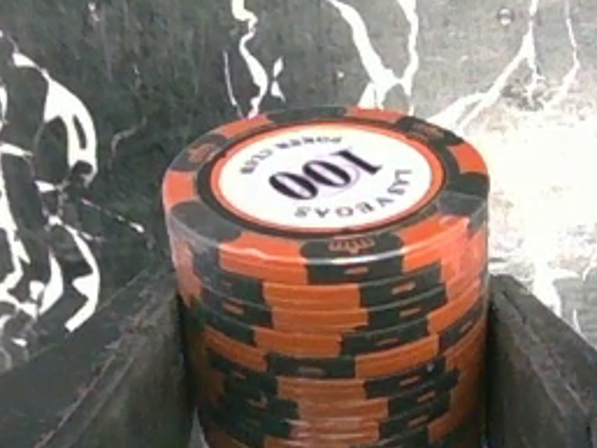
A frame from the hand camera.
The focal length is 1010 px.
i need the depth for the surface at (x=317, y=138)
Report lengths in inches.
5.1
i need the depth for the surface at (x=54, y=145)
Report lengths in inches.
11.4
i need the depth for the surface at (x=426, y=291)
Report lengths in inches.
4.4
i need the depth for the surface at (x=314, y=186)
Report lengths in inches.
4.7
i need the depth for the surface at (x=131, y=221)
Report lengths in inches.
11.7
i need the depth for the surface at (x=463, y=224)
Report lengths in inches.
4.4
how far away is the surface at (x=347, y=124) from the camera in this shot
Report lengths in inches.
5.2
distance the surface at (x=426, y=291) and the surface at (x=317, y=138)
Report lengths in inches.
1.1
